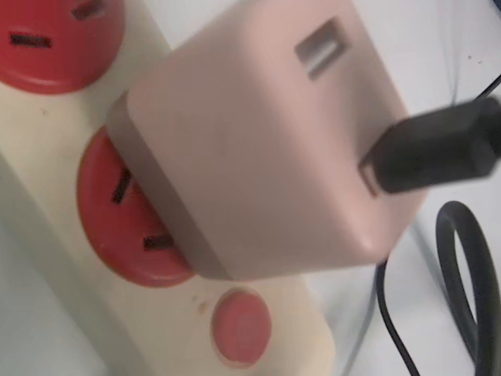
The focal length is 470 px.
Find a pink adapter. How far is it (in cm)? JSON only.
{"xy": [269, 124], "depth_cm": 6.5}
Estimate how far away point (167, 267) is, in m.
0.102
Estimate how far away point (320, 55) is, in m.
0.069
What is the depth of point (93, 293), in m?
0.097
